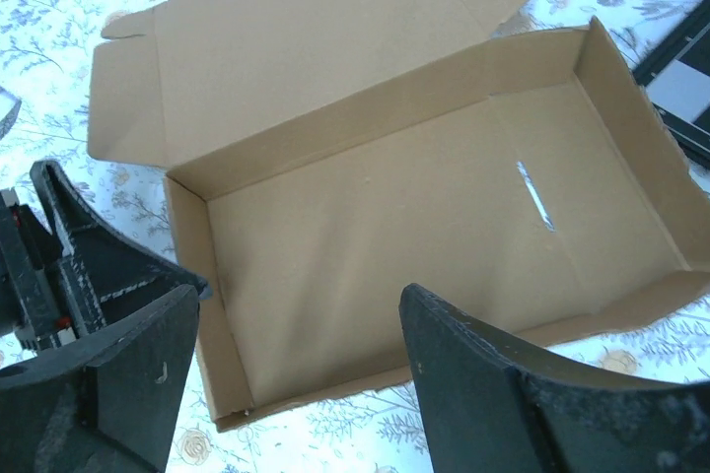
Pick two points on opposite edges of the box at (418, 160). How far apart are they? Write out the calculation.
Real size ≈ 33.7 cm
Edge pixels: (172, 221), (649, 103)
Apparent size = √((649 - 172)² + (221 - 103)²) = 491 px
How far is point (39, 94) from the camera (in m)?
0.461
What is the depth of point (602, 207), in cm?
30.2
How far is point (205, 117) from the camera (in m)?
0.335
